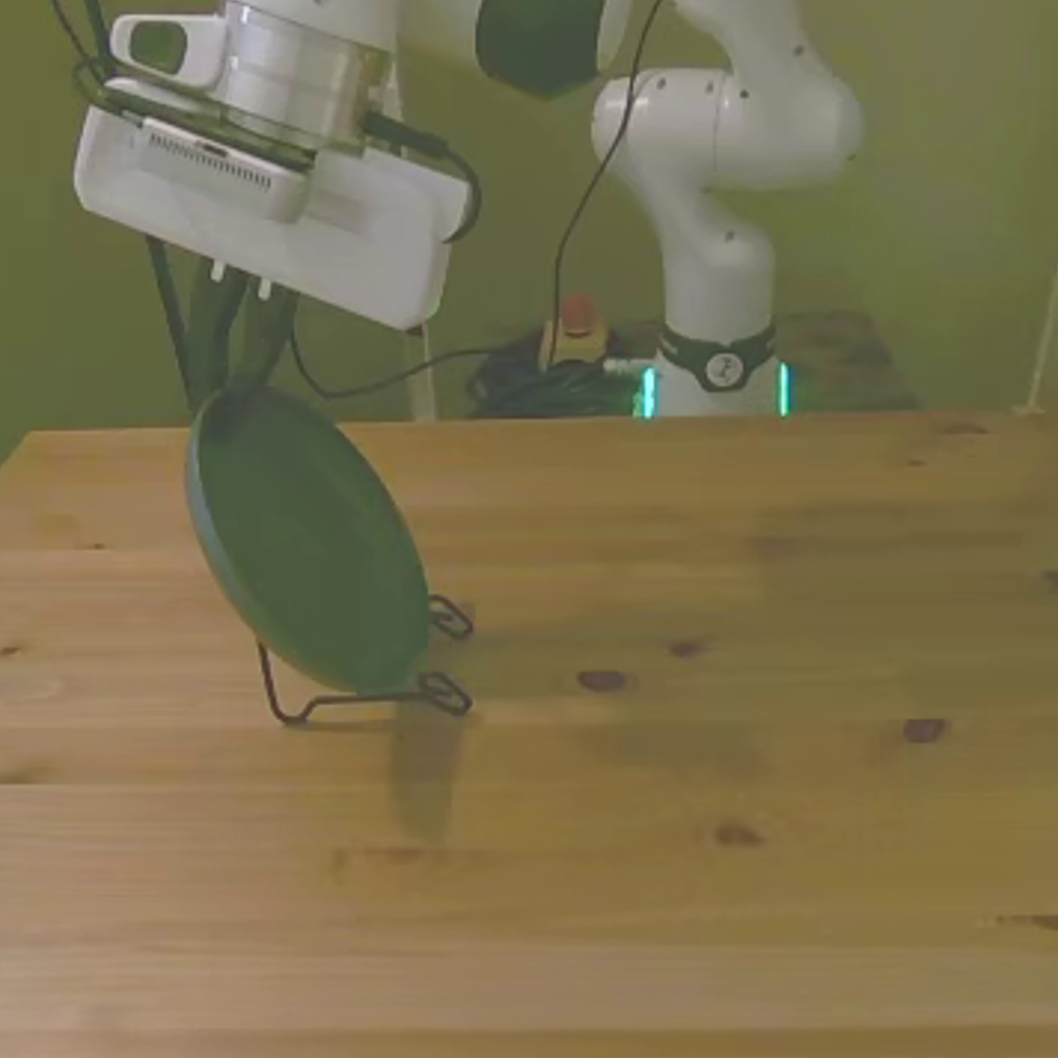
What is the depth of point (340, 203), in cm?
57.4
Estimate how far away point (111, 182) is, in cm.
59.4
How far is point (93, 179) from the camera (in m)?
0.595
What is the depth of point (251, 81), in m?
0.537
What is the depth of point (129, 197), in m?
0.594
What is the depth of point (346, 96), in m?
0.550
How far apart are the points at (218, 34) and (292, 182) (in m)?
0.075
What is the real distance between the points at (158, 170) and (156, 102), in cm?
3.3
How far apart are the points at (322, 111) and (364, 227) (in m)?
0.058
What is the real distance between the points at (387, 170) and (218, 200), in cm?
9.2
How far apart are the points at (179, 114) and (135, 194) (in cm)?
5.0
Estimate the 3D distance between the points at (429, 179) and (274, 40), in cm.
9.4
